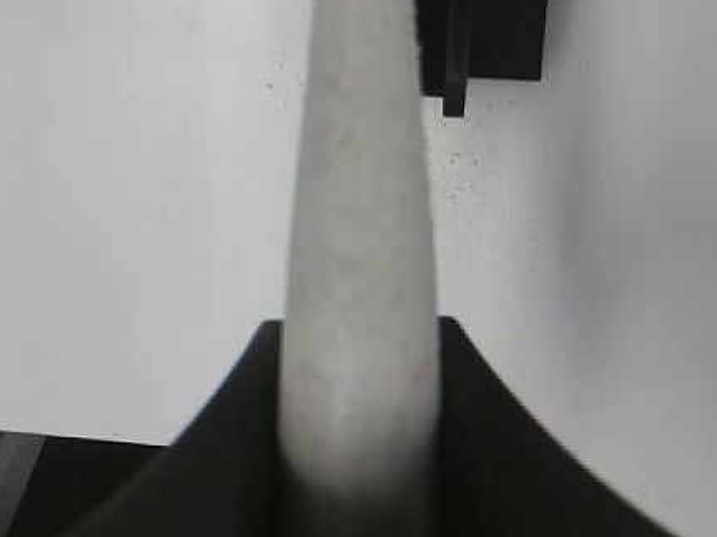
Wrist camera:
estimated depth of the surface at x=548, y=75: 0.29 m
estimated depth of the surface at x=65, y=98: 0.31 m
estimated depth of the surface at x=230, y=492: 0.08 m
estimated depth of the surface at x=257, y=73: 0.30 m
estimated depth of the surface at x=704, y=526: 0.34 m
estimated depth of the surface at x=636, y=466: 0.33 m
